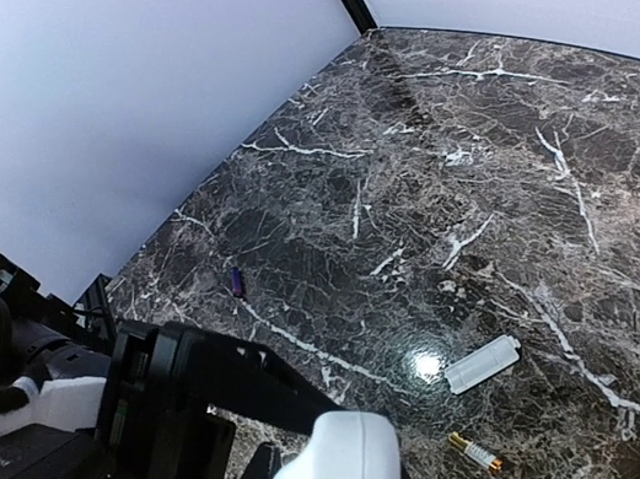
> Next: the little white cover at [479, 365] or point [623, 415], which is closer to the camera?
point [623, 415]
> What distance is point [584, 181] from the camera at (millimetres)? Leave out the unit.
333
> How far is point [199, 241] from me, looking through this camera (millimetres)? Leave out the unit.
596
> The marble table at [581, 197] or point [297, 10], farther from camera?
point [297, 10]
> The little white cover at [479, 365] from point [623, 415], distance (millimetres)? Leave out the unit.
115
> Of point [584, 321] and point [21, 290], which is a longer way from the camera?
point [584, 321]
